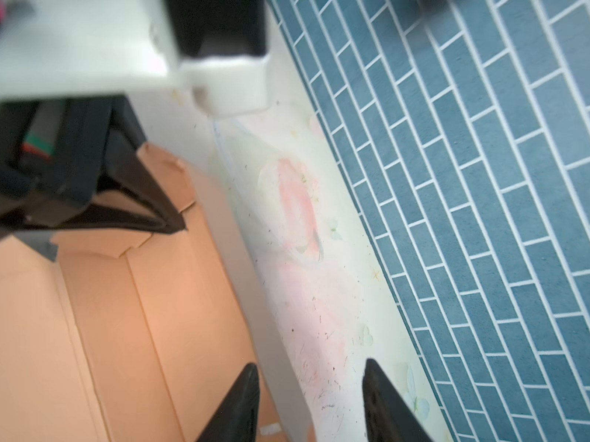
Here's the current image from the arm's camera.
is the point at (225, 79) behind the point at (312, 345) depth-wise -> Nope.
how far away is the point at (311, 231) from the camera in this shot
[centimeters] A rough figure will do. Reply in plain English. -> The point at (311, 231) has a depth from the camera of 45 centimetres.
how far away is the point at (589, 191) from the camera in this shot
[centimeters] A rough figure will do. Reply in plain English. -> The estimated depth of the point at (589, 191) from the camera is 36 centimetres.
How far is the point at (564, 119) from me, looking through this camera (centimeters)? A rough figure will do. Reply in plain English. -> From the viewpoint of this photo, the point at (564, 119) is 36 centimetres away.
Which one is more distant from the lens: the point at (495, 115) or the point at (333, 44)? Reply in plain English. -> From the camera's viewpoint, the farther of the point at (495, 115) and the point at (333, 44) is the point at (333, 44).
